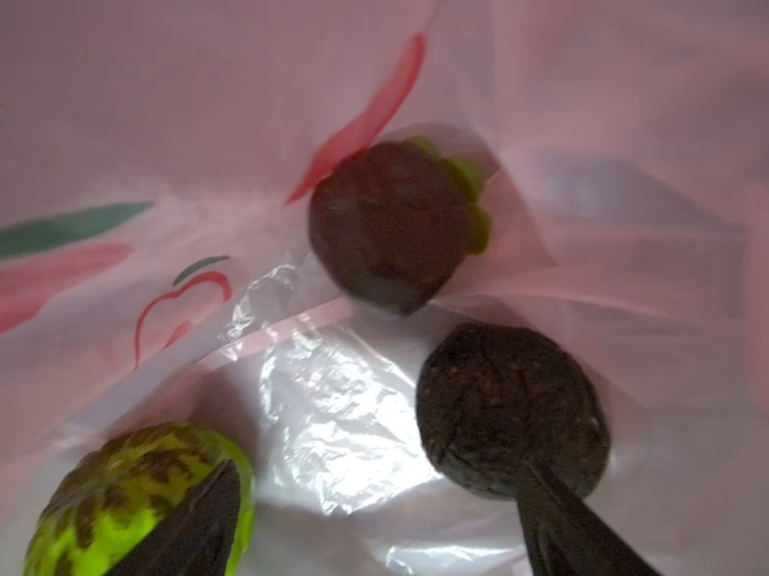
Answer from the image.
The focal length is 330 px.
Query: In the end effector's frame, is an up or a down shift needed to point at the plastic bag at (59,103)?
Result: Move the gripper up.
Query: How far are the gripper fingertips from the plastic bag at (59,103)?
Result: It measures 9.0 in.
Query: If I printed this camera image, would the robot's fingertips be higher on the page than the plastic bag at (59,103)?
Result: No.
